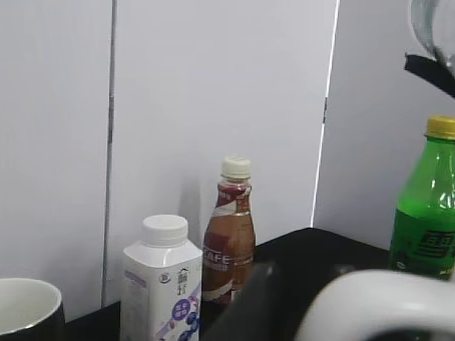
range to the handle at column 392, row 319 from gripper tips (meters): 0.04
